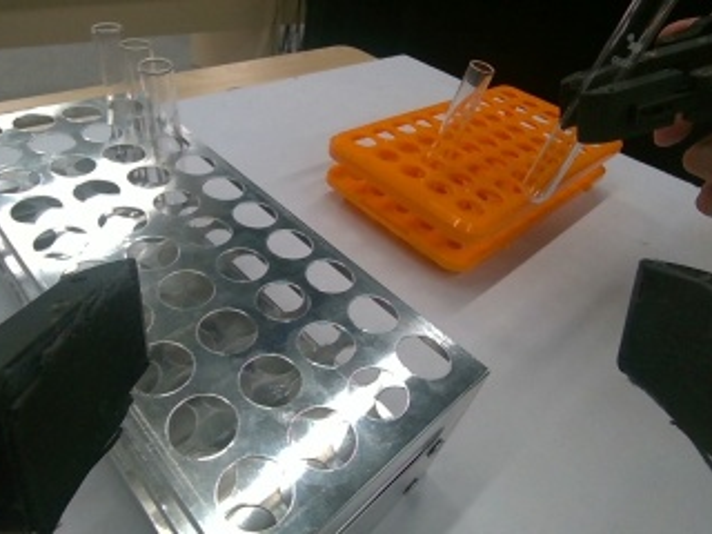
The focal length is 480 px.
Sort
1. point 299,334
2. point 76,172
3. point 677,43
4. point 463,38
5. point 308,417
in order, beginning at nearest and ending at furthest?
point 308,417 → point 299,334 → point 76,172 → point 677,43 → point 463,38

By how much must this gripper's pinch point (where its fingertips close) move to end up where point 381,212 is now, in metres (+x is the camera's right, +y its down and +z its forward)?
(0.013, -0.038, 0.211)

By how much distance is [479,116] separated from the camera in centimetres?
40.2

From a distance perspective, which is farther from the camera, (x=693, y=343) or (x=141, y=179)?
(x=141, y=179)

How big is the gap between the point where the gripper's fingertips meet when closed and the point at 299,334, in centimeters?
5.7

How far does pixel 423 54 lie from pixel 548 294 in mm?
1196

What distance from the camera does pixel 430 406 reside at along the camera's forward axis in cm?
15.0

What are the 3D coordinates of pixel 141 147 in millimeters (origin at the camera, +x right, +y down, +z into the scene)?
(-104, -57, 227)

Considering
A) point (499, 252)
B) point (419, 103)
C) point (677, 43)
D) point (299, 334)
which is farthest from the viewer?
point (419, 103)

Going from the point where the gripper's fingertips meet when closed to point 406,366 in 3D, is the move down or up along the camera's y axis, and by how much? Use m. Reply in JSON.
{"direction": "down", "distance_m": 0.031}

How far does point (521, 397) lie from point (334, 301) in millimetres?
134

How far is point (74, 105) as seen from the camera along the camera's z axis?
0.805ft

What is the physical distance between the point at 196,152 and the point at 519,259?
0.229 metres

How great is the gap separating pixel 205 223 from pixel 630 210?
38.1 centimetres

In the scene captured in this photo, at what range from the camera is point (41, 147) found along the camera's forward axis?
212 mm

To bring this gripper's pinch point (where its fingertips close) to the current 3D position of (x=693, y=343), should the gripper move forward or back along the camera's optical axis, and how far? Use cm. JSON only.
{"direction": "back", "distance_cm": 3.3}

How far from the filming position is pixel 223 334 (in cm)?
15.3

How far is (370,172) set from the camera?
310mm

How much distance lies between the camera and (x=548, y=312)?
12.16 inches

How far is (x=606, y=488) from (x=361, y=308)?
0.149m

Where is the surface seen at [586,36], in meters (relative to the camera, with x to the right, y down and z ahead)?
(0.485, -0.488, 1.041)

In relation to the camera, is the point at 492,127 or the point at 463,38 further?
the point at 463,38

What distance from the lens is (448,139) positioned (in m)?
0.355

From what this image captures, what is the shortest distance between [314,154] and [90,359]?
35.2cm

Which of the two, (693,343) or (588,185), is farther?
(588,185)

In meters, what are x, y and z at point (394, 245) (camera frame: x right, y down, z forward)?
(0.026, -0.014, 0.329)

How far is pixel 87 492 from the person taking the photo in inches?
7.03
